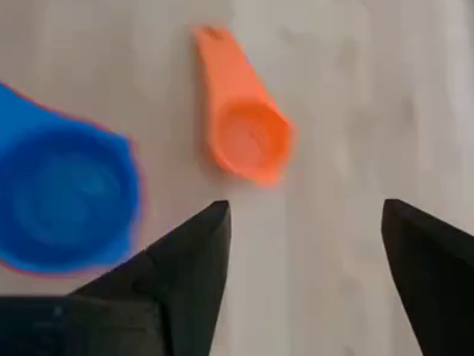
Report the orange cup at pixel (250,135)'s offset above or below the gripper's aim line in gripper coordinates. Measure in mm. 42 down
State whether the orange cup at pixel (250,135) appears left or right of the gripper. left
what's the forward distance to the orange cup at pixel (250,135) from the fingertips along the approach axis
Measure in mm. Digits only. 193
